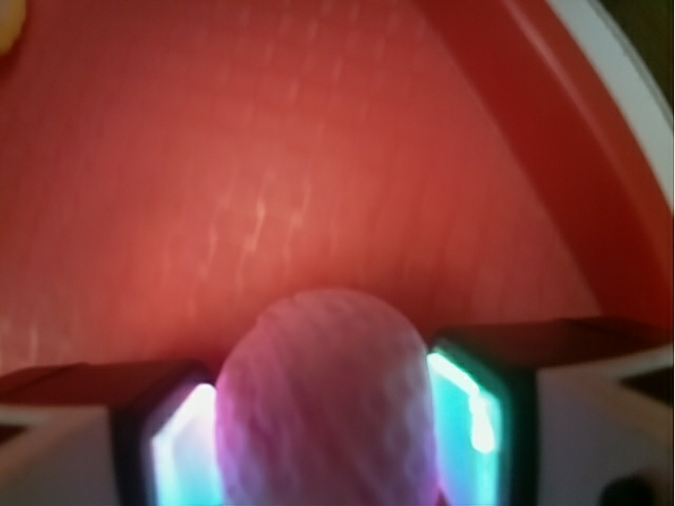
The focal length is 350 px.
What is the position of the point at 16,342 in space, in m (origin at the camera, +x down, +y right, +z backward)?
(0.022, -0.081, -0.086)

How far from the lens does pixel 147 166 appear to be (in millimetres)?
89

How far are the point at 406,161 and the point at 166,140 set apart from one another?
63mm

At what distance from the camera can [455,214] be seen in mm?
90

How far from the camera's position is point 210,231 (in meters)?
0.09

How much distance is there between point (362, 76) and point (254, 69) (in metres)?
0.03

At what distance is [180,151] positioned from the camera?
0.09 meters

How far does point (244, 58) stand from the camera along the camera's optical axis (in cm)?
9.0

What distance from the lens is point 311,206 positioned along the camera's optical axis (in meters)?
0.09

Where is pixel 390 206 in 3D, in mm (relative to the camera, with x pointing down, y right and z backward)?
(-13, 18, -90)

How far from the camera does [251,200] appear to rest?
8.9 cm

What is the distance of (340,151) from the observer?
0.09 meters

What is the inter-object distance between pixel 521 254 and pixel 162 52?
0.360ft

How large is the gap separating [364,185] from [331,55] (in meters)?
0.04

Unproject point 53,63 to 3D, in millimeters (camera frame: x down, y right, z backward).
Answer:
(-54, -74, -88)

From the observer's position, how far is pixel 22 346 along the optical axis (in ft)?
0.28
